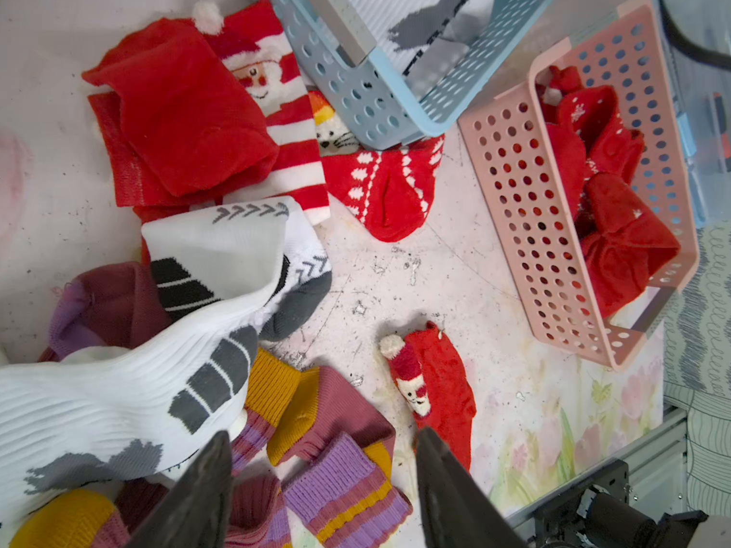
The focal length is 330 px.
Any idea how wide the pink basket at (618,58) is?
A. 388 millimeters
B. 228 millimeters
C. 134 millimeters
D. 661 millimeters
B
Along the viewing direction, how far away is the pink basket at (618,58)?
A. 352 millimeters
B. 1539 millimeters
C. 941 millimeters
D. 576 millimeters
A
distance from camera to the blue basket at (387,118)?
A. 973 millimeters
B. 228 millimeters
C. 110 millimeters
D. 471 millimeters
B
